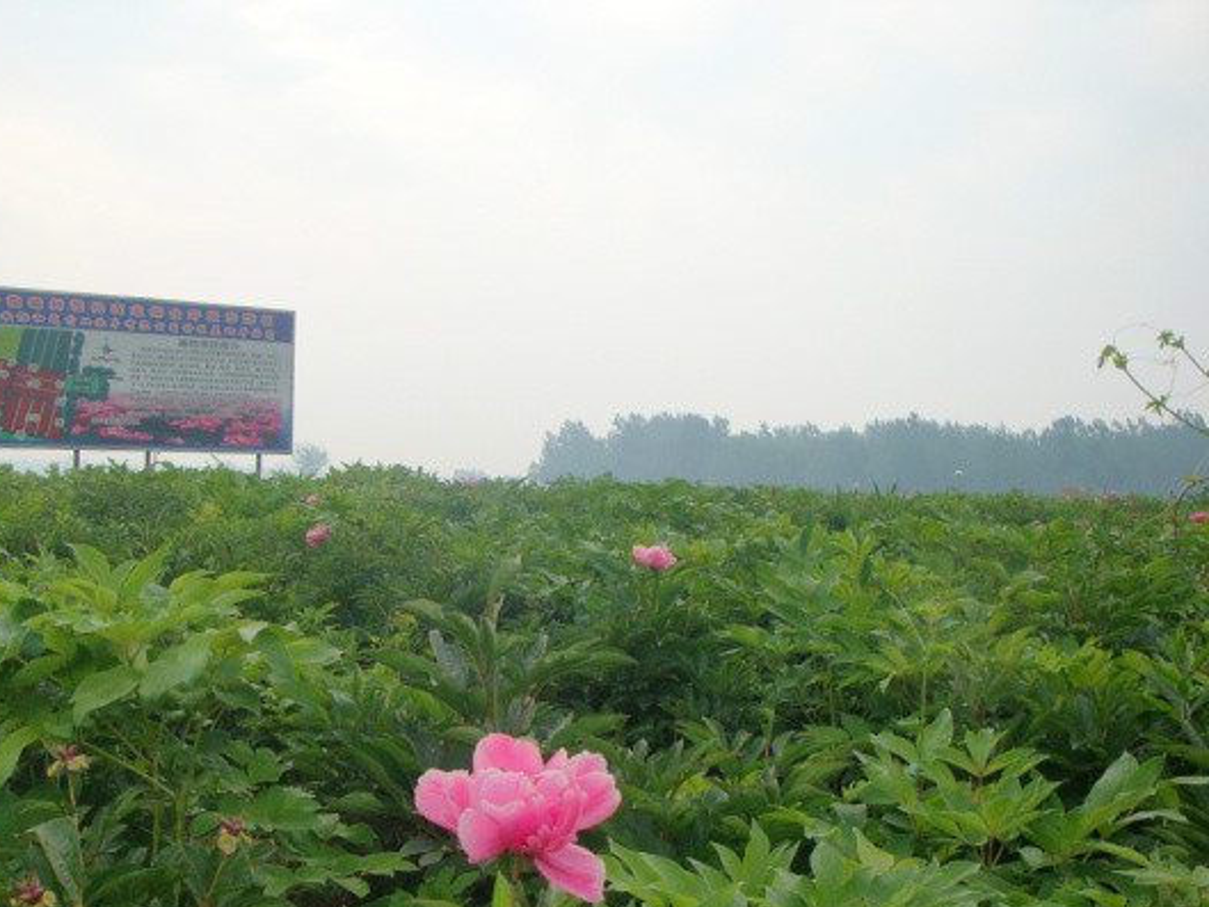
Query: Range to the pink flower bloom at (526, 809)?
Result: The pink flower bloom at (526, 809) sits about 26 inches away.
